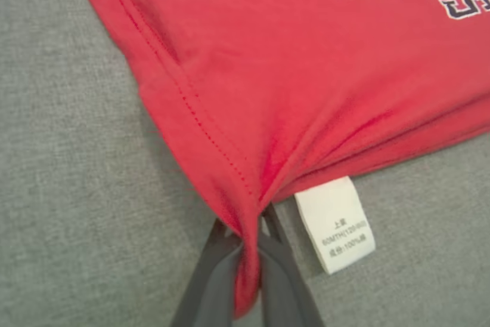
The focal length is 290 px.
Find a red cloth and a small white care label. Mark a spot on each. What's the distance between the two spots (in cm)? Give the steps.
Red cloth: at (314, 80), depth: about 13.1 cm
Small white care label: at (338, 228), depth: about 11.4 cm
Difference in the image plane: about 6.4 cm
Depth difference = 13.1 - 11.4 = 1.7 cm
Straight-line distance = sqrt(difference in the image plane^2 + depth difference^2) = sqrt(6.4^2 + 1.7^2) = 6.6 cm
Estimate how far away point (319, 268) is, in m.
0.112
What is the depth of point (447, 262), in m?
0.130
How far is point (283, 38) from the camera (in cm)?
13.8
